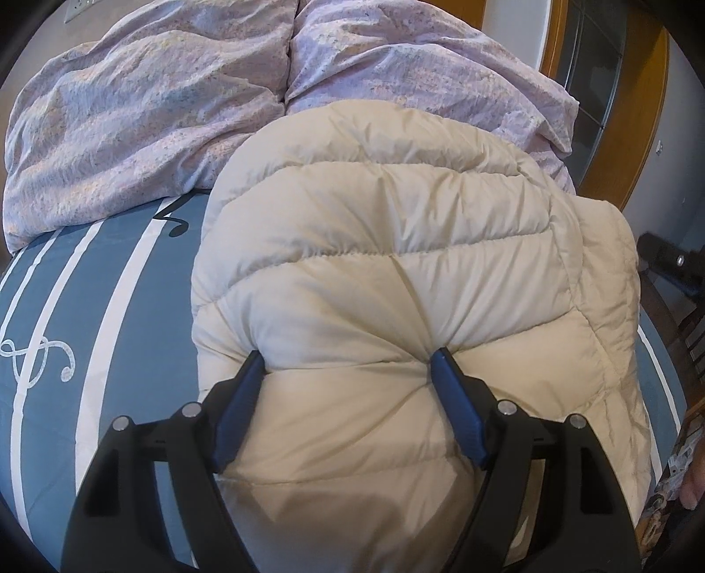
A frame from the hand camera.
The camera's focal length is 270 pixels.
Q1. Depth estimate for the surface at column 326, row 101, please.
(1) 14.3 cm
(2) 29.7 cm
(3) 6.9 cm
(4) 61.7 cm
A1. (2)

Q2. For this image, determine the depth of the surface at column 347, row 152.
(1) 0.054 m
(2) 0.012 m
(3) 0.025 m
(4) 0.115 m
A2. (4)

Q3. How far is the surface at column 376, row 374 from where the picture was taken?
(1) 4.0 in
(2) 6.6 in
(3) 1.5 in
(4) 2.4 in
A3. (1)

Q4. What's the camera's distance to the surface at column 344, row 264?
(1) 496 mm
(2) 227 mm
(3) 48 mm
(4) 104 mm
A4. (4)

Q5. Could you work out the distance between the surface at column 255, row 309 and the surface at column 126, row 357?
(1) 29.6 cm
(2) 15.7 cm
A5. (2)

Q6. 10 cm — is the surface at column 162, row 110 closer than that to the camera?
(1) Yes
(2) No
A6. (2)

